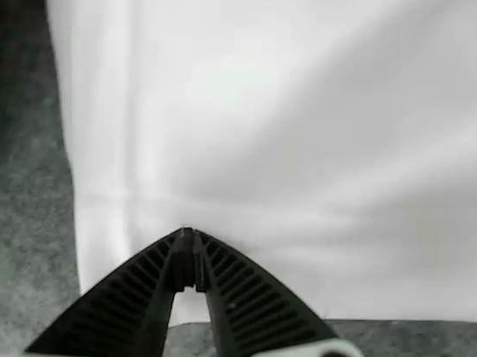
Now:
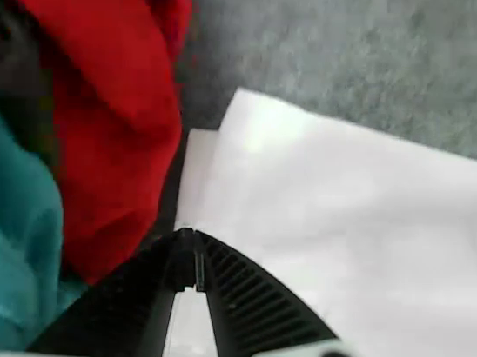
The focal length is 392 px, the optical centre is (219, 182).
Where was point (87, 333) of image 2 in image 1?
on the gripper
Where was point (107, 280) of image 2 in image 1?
on the gripper
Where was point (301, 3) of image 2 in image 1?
out of view
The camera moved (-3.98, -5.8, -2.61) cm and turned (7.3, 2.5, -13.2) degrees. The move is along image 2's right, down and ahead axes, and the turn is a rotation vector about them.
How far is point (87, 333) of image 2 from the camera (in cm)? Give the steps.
Same point in image 1: it moves with the camera, so can't triangulate
Depth by eye ~ 8.6 cm
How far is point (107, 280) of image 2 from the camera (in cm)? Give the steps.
Same point in image 1: it moves with the camera, so can't triangulate
Depth by eye ~ 10.6 cm
